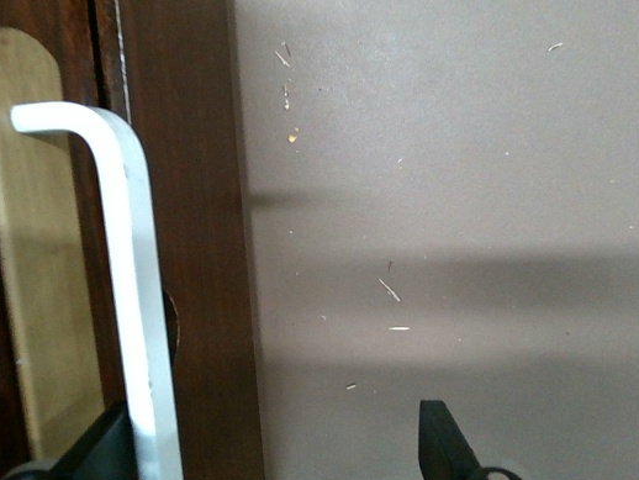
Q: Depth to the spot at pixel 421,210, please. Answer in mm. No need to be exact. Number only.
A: 262
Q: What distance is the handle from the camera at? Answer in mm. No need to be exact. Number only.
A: 127
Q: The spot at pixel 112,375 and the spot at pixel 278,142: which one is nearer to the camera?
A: spot at pixel 112,375
